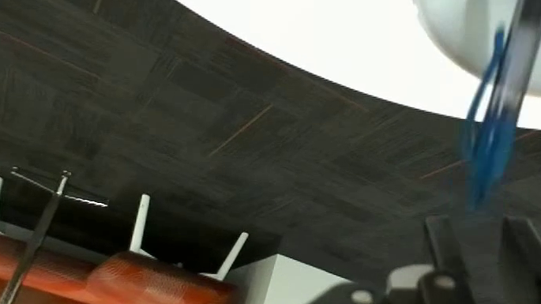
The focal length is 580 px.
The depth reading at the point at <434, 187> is 2.35 m.
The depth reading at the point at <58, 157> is 3.27 m.
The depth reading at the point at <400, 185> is 2.43 m.
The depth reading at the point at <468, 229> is 2.66 m.
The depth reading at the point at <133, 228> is 4.16 m.
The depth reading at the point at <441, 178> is 2.27 m.
